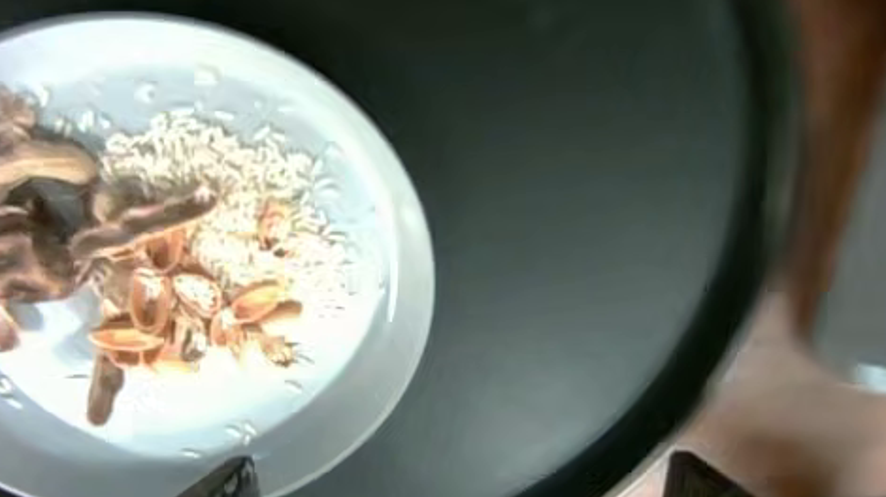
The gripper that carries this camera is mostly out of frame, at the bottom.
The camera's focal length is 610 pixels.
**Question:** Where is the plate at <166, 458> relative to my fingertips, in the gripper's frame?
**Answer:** left: 123 mm, down: 107 mm, forward: 119 mm

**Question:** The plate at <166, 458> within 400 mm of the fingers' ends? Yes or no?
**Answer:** yes

